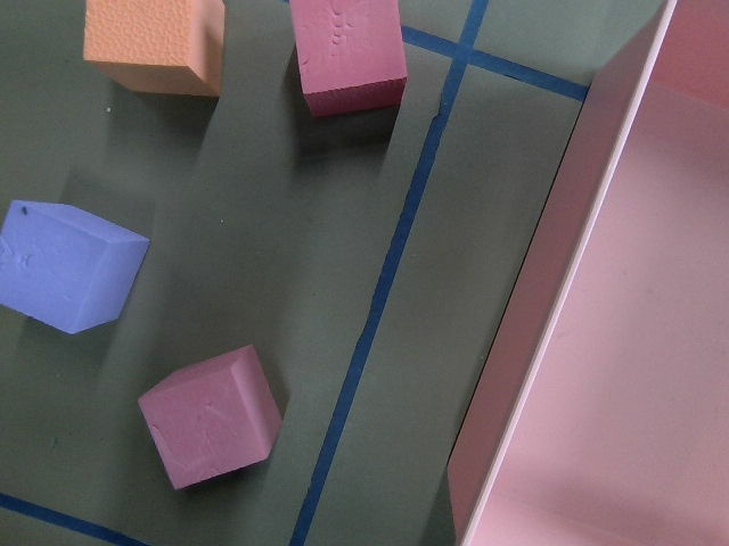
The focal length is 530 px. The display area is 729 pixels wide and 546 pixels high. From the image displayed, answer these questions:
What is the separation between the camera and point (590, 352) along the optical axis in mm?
362

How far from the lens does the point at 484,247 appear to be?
1.175ft

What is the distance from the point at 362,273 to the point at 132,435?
19.7 cm

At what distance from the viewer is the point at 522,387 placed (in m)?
0.266

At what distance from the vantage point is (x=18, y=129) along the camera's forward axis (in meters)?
0.354

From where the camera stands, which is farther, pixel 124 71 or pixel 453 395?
pixel 453 395

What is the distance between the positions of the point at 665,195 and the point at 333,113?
0.754ft

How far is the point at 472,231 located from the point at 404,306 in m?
0.069

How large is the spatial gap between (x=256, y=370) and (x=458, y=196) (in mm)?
179

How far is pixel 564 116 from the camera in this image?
0.352m

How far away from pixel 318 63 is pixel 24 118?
8.34 inches

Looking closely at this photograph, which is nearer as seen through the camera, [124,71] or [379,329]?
[124,71]

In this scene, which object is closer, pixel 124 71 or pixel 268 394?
pixel 124 71

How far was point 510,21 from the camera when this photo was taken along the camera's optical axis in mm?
348

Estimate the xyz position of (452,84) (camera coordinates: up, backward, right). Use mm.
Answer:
(125, -351, 58)

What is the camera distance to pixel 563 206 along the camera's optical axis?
0.312 metres

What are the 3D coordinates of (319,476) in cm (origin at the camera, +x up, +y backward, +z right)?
(-14.4, -37.0, -3.3)

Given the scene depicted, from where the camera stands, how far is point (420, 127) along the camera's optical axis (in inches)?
13.90

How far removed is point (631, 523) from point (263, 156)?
36.3 centimetres

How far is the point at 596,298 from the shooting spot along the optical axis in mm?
359

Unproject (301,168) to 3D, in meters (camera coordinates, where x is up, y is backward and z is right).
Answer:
(0.069, -0.355, -0.044)
